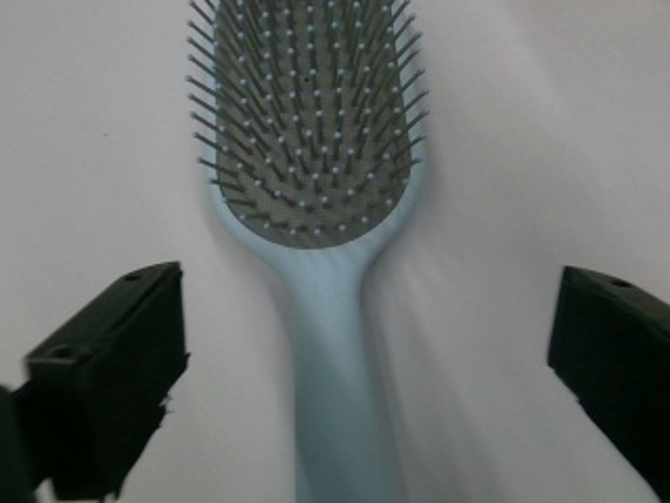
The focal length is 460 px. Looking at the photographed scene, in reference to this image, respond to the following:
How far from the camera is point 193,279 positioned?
15.7 cm

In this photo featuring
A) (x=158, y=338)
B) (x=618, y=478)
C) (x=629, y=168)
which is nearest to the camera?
(x=158, y=338)

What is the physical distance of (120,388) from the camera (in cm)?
6.7

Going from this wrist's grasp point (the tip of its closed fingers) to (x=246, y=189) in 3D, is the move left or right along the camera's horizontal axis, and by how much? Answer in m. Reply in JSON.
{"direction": "left", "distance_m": 0.034}

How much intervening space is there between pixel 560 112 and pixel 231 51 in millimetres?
119

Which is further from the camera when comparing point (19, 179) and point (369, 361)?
point (19, 179)

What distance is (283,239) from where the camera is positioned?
5.61 inches

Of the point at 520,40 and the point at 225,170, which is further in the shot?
the point at 520,40

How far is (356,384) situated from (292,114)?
88 mm

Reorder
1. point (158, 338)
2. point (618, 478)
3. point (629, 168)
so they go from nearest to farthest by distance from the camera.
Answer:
point (158, 338) → point (618, 478) → point (629, 168)

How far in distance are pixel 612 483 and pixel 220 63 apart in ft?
0.600

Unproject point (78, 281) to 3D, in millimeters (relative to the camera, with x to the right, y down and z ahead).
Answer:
(-91, 11, 158)

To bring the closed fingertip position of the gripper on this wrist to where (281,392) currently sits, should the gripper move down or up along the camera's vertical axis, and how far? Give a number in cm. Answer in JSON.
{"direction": "down", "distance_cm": 4.0}

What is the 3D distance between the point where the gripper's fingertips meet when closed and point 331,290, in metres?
0.032

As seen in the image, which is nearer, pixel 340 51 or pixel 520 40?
pixel 340 51

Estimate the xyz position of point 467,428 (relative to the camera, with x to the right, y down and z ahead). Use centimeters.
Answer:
(4.2, 5.6, 14.5)

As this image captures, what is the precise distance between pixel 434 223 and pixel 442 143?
30 millimetres

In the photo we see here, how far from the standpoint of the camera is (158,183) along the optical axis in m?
0.165

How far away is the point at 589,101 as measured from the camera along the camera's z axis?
167 millimetres

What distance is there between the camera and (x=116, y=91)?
173 mm

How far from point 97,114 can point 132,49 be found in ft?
0.098

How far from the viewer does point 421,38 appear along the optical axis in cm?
17.4

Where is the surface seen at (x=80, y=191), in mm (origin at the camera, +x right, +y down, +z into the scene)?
(-94, -22, 165)

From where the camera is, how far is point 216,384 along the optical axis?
0.493ft

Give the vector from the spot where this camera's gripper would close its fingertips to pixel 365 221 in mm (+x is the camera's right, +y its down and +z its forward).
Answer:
(4, -16, 30)

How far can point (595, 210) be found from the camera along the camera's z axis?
15.9 centimetres

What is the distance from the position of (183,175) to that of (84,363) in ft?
0.380
